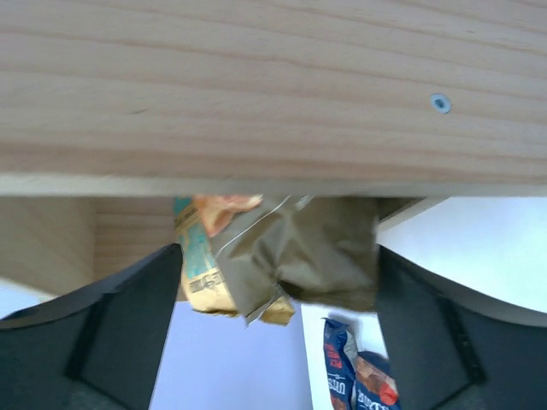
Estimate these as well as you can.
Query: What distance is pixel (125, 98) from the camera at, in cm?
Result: 9.9
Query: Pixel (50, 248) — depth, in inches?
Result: 11.2
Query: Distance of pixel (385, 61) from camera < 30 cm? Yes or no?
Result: yes
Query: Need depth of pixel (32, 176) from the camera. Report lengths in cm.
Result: 8.6
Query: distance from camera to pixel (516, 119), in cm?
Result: 14.8
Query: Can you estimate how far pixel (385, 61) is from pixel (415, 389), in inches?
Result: 4.8
